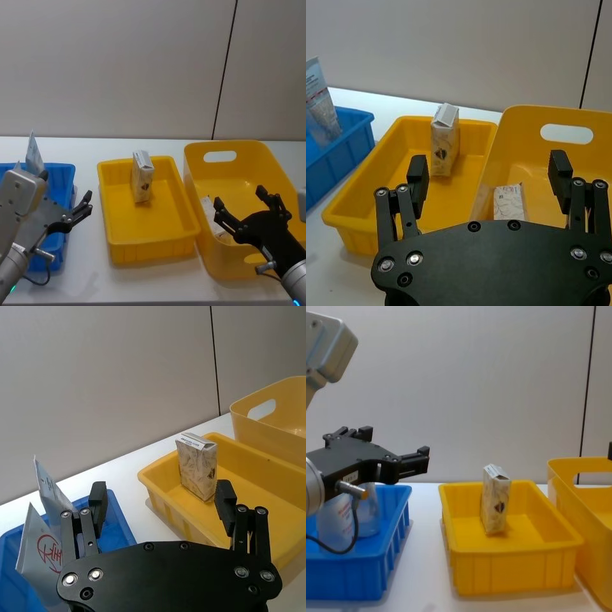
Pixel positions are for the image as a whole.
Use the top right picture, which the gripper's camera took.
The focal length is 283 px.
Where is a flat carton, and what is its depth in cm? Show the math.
Position in the image: (509, 202)
Edge pixels: (494, 202), (523, 202)
Apparent span = 523 - 494 = 29 px
Physical span ≈ 3.6 cm
Depth = focal length * physical span / apparent span = 283 * 3.6 / 29 = 35.1 cm
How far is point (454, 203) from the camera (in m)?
0.428
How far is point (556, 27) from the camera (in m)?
0.540
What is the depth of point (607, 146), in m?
0.448
